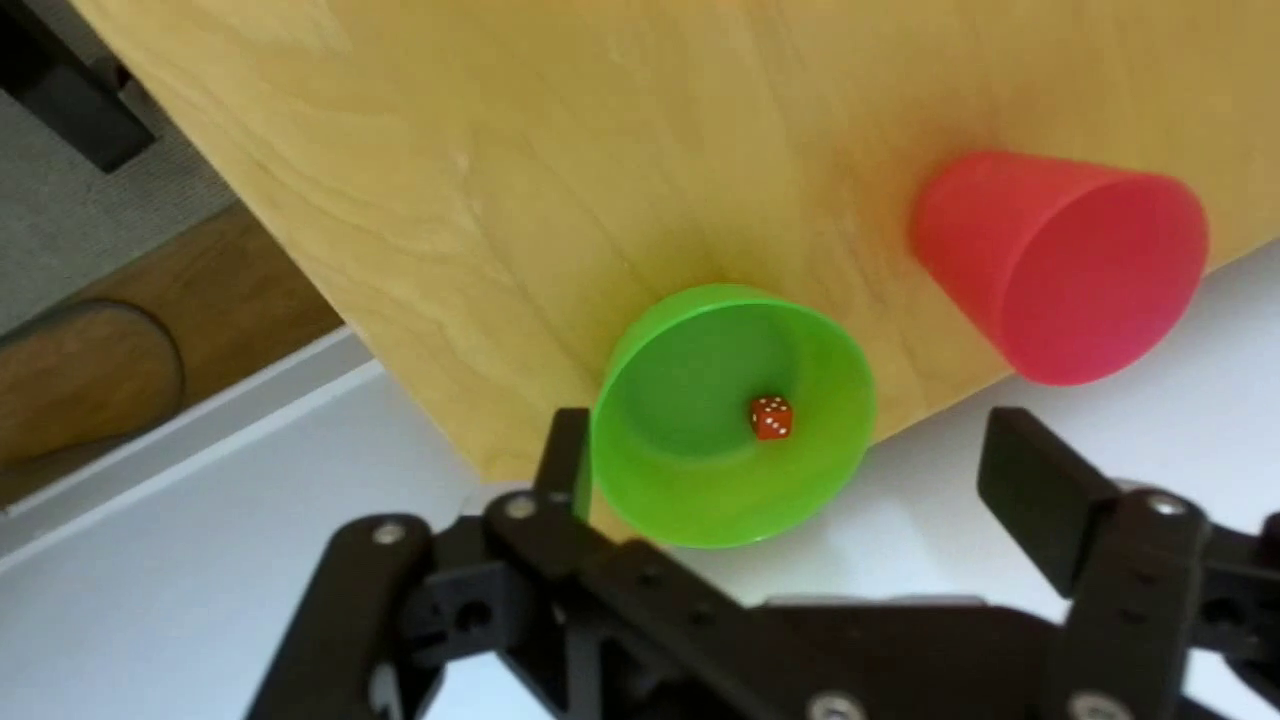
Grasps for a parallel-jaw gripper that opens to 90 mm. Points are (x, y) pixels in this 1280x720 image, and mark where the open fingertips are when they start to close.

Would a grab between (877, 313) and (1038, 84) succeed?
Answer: No

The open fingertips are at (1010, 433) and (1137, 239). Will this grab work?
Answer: No

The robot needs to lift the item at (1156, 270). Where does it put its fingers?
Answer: [[971, 355], [1127, 143]]

